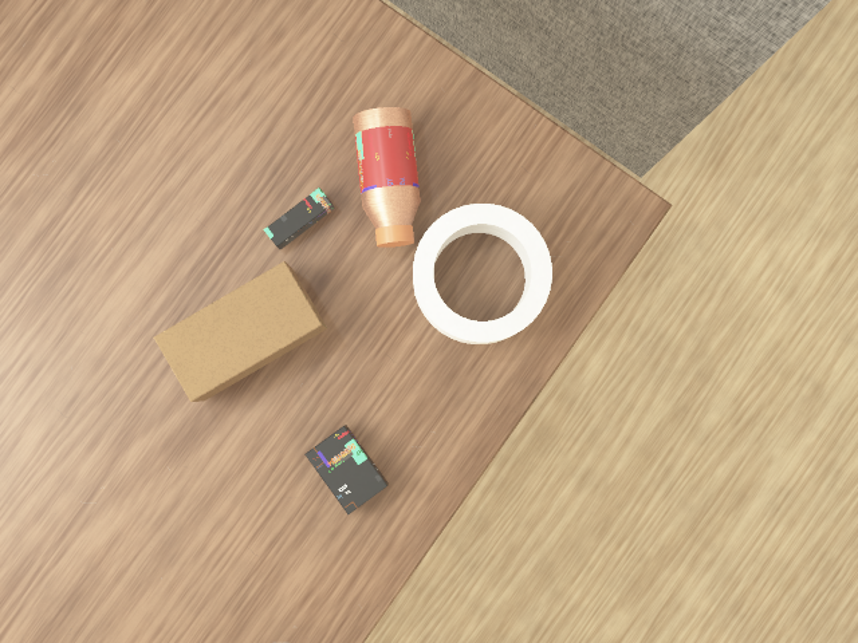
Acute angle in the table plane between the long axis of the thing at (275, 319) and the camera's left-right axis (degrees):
31
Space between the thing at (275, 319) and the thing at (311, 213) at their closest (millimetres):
18
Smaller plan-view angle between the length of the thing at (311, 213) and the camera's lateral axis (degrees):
38
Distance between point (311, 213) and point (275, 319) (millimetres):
95
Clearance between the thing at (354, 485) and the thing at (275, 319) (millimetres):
75
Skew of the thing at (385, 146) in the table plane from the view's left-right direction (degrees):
84
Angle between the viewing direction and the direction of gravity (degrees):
4
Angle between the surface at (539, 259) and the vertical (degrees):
90
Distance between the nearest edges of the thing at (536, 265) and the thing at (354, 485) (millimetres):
107
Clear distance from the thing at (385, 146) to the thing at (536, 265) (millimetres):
5
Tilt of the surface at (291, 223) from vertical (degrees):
89
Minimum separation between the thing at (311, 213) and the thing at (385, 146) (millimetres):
23
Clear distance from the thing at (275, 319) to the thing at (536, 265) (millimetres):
76
